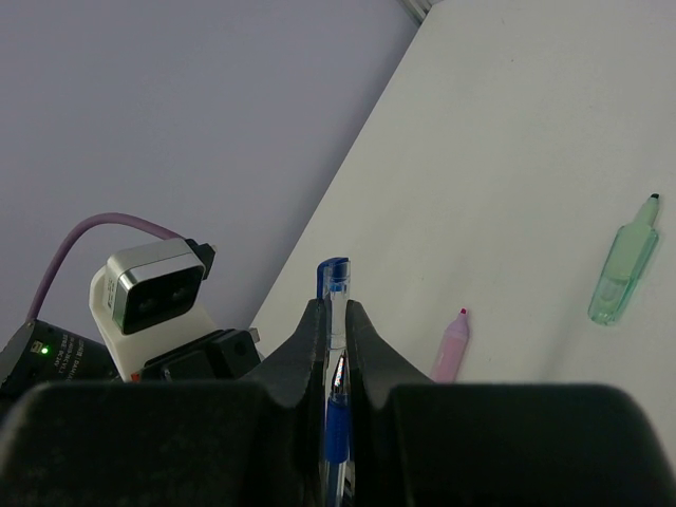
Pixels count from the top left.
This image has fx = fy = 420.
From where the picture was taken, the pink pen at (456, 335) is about 39.8 cm away.
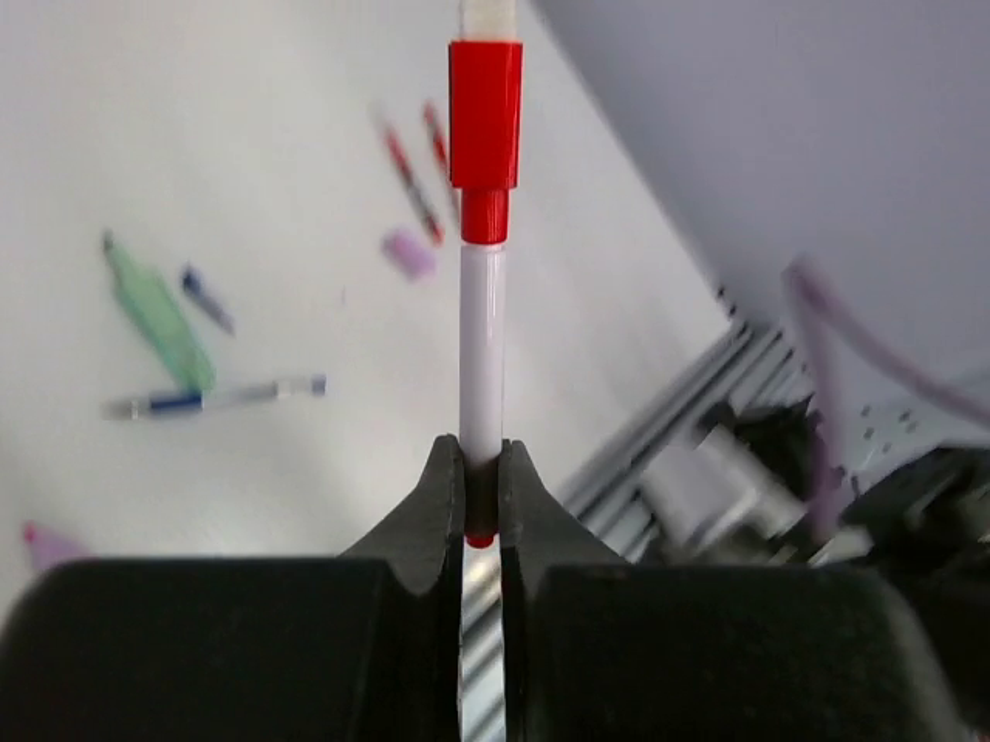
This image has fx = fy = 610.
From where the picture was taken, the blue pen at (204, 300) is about 41.6 cm away.
